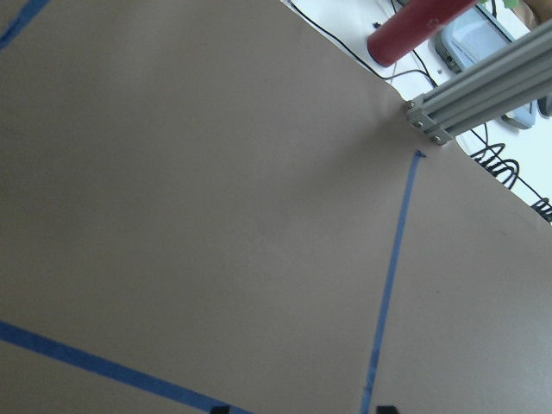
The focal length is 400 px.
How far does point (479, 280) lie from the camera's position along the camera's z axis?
0.494 meters

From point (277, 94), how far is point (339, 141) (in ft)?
0.276

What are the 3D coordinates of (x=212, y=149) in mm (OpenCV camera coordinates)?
(-56, -52, 351)

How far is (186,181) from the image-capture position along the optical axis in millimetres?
330

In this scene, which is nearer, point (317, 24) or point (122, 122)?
point (122, 122)

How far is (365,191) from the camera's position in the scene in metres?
0.433

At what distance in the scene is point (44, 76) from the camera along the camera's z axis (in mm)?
295

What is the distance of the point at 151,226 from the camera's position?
0.305m

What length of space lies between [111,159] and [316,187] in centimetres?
19.1

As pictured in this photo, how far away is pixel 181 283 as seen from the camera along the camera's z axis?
306 mm

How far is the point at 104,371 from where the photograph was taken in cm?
26.5

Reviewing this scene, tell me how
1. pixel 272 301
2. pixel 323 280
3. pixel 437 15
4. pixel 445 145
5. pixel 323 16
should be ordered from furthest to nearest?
1. pixel 323 16
2. pixel 437 15
3. pixel 445 145
4. pixel 323 280
5. pixel 272 301

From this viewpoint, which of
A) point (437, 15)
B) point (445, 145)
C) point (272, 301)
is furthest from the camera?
point (437, 15)

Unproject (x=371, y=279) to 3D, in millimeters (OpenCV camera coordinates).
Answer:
(95, 71, 404)

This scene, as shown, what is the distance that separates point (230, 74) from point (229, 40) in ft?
0.124

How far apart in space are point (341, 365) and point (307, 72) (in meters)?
0.299

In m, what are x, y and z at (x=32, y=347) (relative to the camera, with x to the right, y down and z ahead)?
(-0.152, 0.086, 0.248)

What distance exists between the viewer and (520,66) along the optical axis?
0.389m

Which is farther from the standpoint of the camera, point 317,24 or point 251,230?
point 317,24

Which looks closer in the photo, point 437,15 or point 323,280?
point 323,280

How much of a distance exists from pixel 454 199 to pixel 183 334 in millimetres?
382

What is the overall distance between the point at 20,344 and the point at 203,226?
0.146 metres

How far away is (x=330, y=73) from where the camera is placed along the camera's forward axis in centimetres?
45.5
